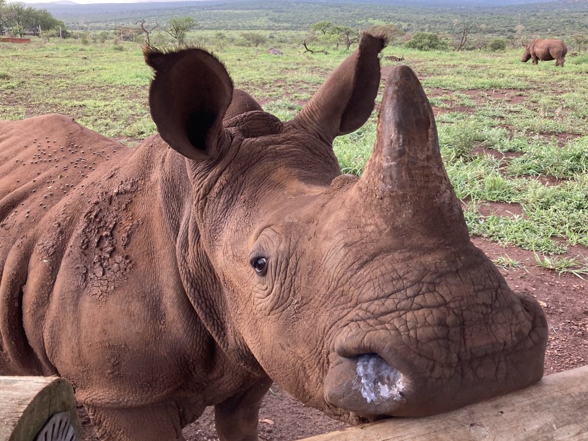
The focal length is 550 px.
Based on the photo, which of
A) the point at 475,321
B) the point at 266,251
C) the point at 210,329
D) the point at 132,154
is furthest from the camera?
the point at 132,154

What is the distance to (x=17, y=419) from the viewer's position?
45.6 inches

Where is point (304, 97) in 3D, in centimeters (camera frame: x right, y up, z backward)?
(26, 298, -1324)

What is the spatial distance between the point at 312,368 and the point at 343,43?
40.0 metres

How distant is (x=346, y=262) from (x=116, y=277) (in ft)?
3.82

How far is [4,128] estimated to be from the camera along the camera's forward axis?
368cm

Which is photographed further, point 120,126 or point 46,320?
point 120,126

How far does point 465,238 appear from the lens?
1.45 m

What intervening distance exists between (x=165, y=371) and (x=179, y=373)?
0.06 metres

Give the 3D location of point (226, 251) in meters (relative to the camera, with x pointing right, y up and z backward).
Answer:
(-0.25, -0.11, -2.01)

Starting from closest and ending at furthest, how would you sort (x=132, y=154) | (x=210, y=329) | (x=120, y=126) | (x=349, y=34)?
(x=210, y=329)
(x=132, y=154)
(x=120, y=126)
(x=349, y=34)

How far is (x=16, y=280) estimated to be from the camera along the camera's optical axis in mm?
2528

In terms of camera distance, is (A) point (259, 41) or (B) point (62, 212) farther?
(A) point (259, 41)

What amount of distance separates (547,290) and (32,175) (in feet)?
14.2

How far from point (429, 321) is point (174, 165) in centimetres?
138

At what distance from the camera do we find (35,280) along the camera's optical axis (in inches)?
95.5

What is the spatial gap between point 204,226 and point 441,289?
3.49 feet

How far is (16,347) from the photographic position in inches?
104

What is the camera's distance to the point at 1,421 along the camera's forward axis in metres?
1.15

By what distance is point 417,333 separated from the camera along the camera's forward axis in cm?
134

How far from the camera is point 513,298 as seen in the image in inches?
56.3

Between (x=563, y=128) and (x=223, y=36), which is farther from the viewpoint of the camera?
(x=223, y=36)

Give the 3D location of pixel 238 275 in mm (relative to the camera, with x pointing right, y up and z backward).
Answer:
(-197, -194, -1948)
